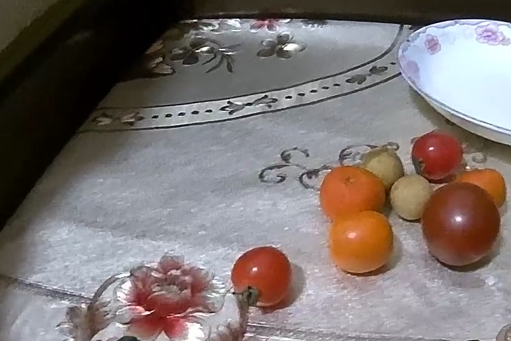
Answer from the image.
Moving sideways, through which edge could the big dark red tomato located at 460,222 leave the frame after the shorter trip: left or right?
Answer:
right
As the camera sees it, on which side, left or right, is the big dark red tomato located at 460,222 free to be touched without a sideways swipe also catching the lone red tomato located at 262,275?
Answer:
right
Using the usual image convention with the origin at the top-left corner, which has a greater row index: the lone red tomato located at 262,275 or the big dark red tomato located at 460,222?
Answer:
the lone red tomato
